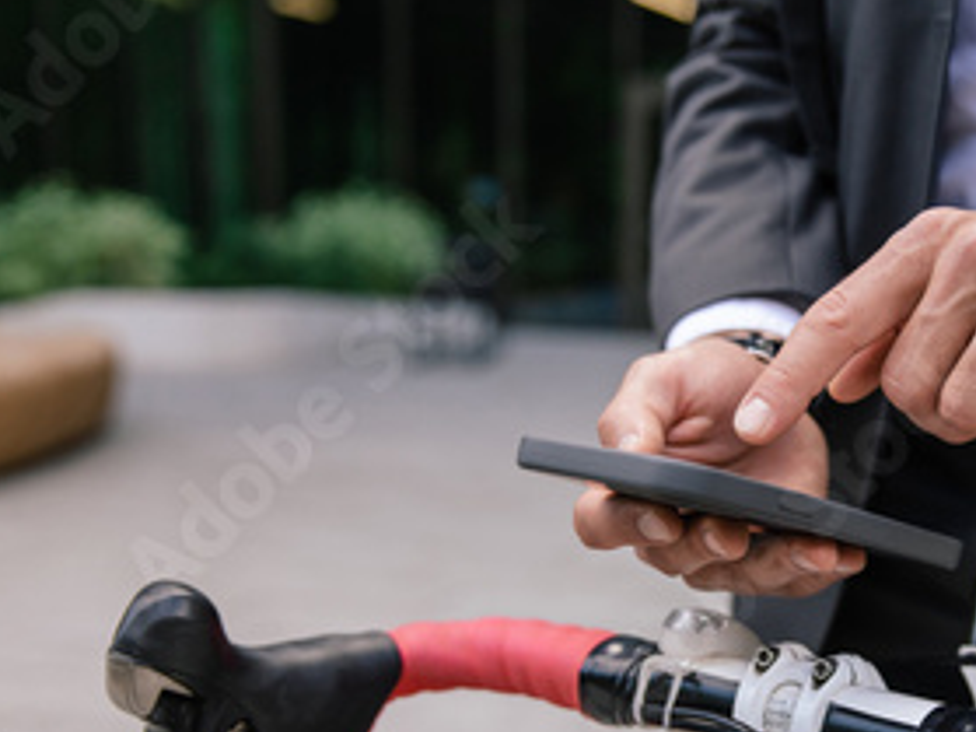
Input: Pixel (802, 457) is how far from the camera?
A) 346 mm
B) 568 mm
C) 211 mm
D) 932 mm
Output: D
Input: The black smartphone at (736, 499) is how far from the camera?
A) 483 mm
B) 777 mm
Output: B
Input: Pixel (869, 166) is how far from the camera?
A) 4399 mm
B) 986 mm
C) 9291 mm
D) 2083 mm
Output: B
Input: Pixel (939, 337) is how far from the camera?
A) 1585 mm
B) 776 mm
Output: B
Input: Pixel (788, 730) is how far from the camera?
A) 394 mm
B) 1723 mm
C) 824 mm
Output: C
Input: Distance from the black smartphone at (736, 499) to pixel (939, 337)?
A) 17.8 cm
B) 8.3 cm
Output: B
